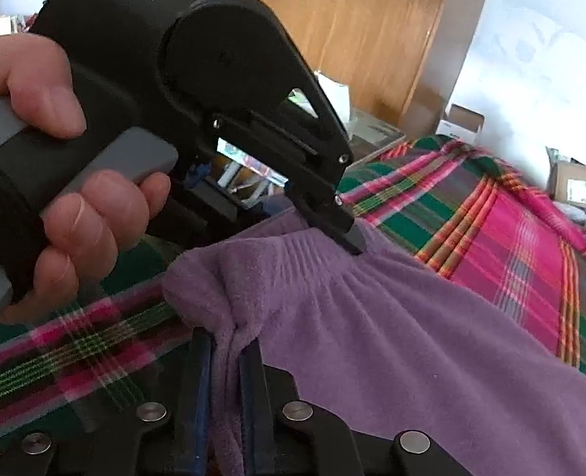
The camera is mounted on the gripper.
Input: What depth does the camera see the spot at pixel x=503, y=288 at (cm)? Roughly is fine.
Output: around 27 centimetres
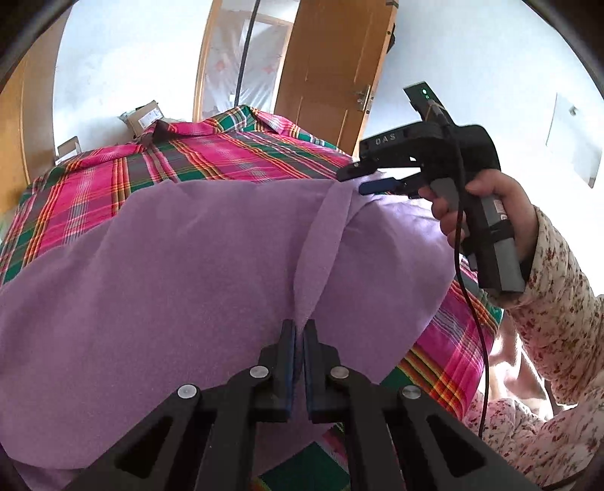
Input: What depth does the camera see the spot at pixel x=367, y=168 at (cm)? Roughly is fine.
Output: around 22 centimetres
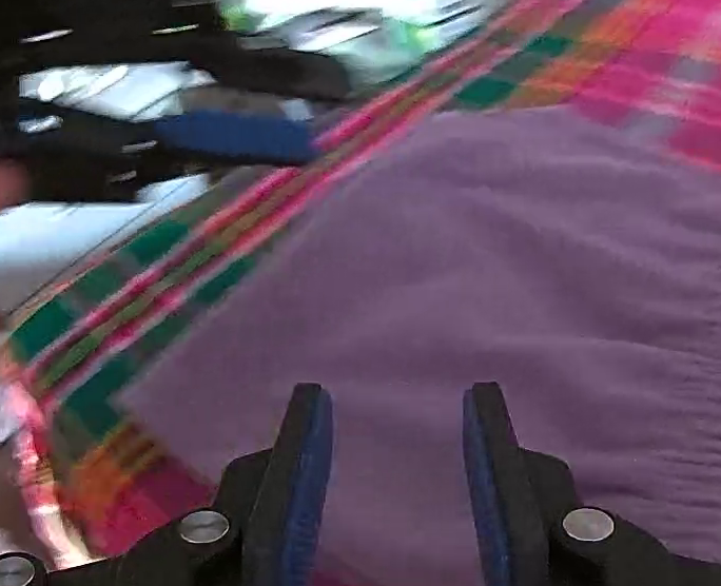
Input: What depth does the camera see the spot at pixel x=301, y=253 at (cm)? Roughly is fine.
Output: around 25 centimetres
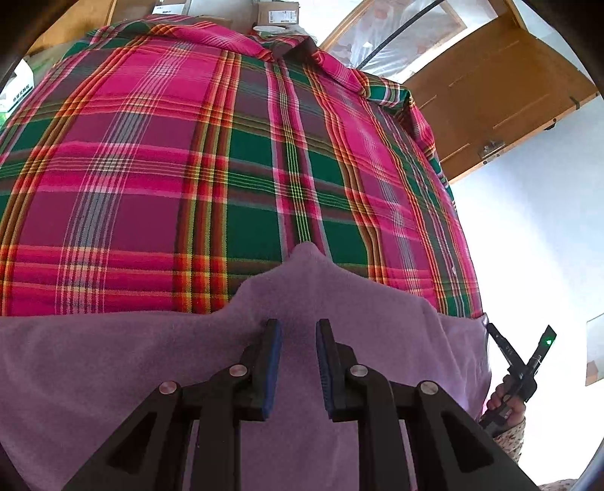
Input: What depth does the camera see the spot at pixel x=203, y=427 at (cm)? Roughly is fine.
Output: around 5 centimetres
